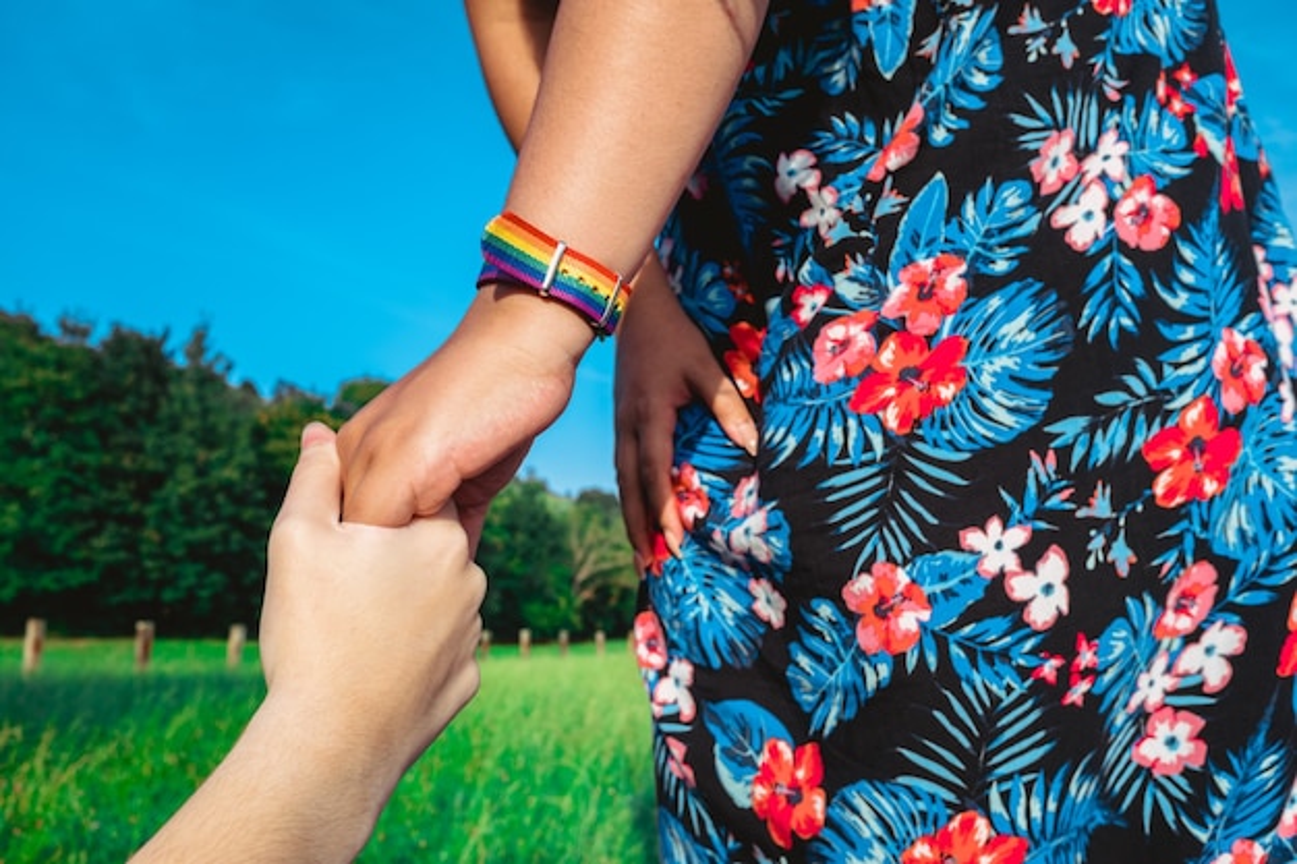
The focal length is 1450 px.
The rainbow bracelet — how long is it?
[A] 4.4cm [B] 6.3cm [C] 3.1cm [D] 2.1cm
[B]
check: width of the rainbow bracelet < 1cm?
[A] Yes [B] No
[B]
